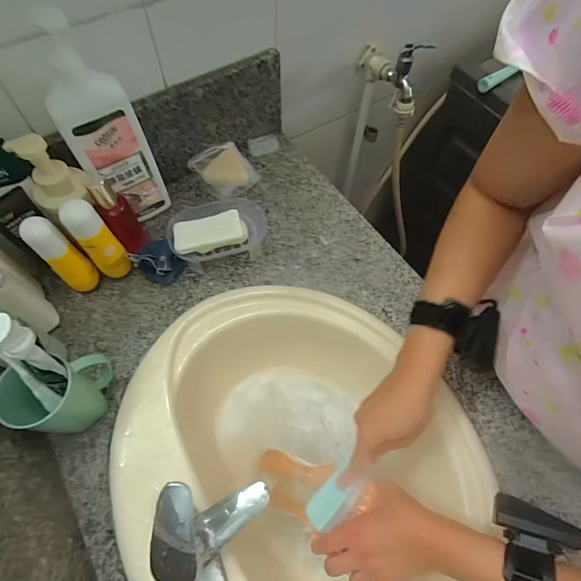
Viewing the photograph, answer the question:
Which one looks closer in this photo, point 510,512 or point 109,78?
point 510,512

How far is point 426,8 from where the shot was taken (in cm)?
80.8

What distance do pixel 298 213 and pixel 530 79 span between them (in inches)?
16.87

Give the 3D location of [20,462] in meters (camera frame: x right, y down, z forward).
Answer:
(-0.300, 0.192, 0.373)

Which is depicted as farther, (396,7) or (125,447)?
(396,7)

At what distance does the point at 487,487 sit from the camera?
1.462 feet

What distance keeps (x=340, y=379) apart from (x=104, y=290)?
0.402 meters

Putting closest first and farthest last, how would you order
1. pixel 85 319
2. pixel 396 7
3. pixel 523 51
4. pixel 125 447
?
pixel 523 51 → pixel 125 447 → pixel 85 319 → pixel 396 7

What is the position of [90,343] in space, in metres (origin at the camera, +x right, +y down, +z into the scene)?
(-0.303, 0.081, 0.520)

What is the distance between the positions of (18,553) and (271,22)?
2.638 feet

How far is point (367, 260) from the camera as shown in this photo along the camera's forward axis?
0.598 metres

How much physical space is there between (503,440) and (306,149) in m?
0.698

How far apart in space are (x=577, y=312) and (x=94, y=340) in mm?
573

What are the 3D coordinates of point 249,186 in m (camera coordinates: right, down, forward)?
(-0.076, -0.189, 0.658)

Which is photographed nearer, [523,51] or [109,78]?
[523,51]

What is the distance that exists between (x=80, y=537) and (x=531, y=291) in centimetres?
59.3

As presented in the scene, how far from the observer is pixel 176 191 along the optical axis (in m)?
0.655

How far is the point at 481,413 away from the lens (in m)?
0.486

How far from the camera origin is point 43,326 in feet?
1.631

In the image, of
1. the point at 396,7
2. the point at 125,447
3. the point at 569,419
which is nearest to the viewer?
the point at 569,419

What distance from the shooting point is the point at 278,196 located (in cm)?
65.9

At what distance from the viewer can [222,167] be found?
64.8 centimetres

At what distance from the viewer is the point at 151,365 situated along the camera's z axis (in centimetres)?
49.3
